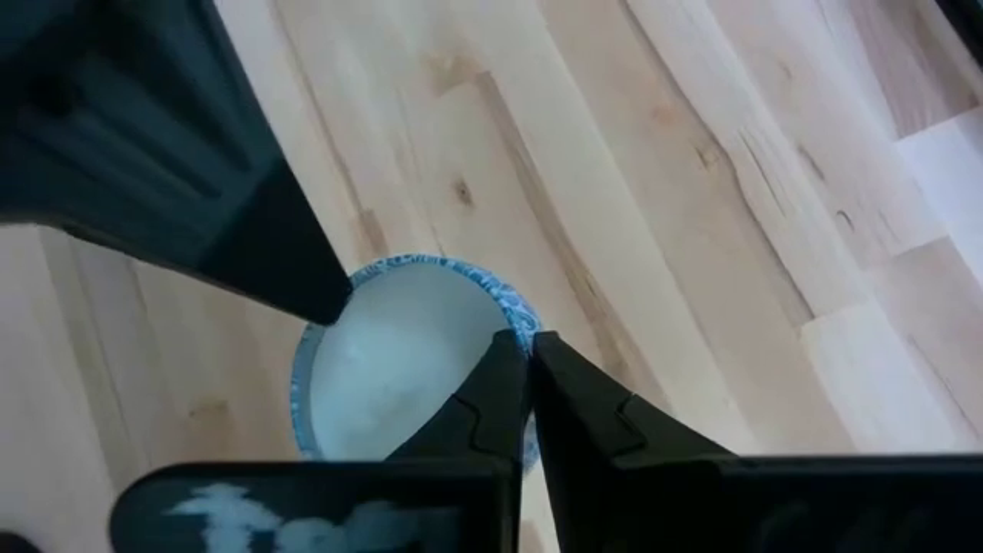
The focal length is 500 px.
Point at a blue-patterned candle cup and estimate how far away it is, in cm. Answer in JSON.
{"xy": [384, 363], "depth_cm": 12.3}
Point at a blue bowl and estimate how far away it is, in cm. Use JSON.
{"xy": [516, 309], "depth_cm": 11.3}
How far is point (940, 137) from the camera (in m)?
0.261
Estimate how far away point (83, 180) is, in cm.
7.2
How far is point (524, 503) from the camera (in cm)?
29.8
